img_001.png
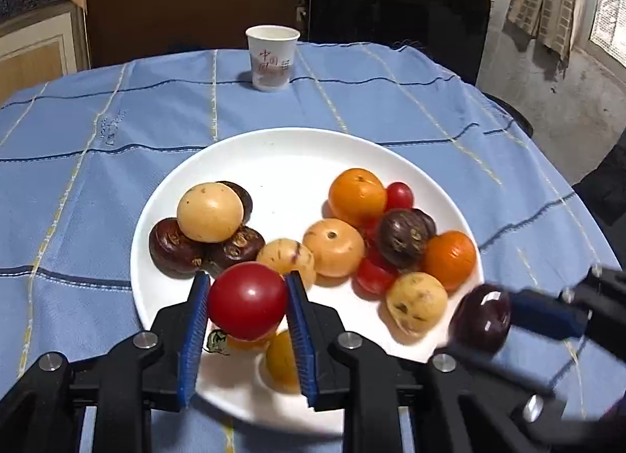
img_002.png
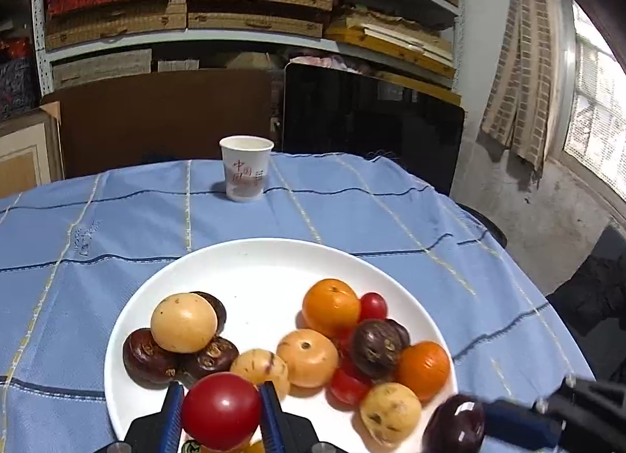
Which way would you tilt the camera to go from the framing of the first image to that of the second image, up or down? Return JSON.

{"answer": "up"}

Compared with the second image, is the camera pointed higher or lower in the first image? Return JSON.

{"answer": "lower"}

